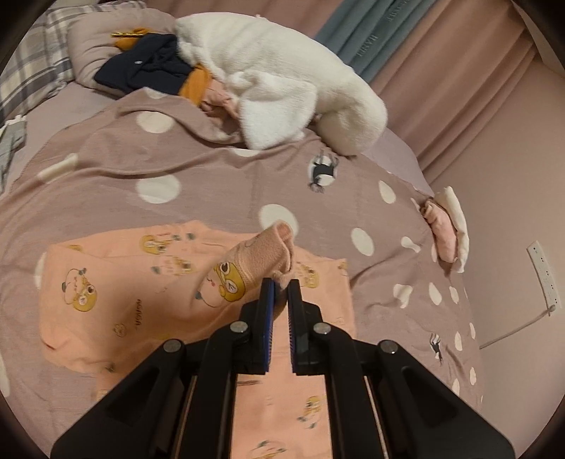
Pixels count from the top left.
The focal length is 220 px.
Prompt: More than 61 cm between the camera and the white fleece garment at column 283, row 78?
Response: nope

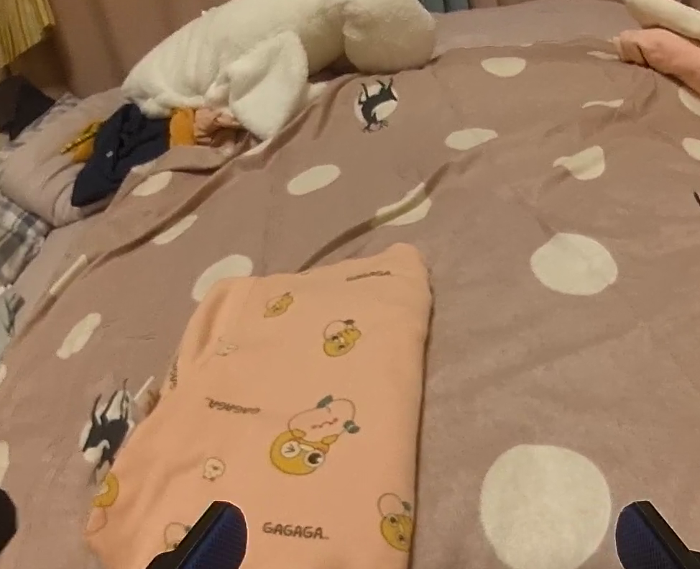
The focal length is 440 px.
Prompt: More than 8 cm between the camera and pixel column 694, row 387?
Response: yep

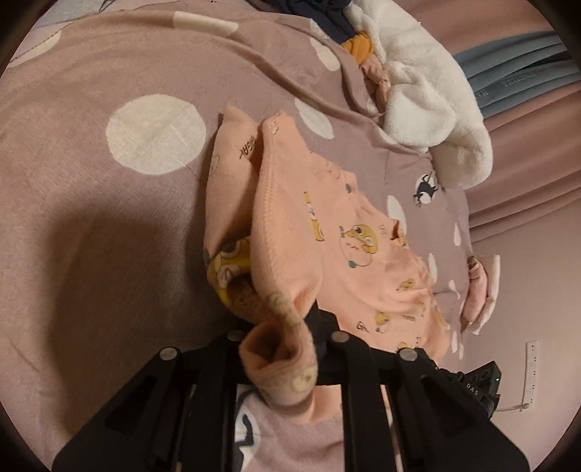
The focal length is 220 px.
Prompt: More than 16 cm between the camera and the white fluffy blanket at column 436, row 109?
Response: yep

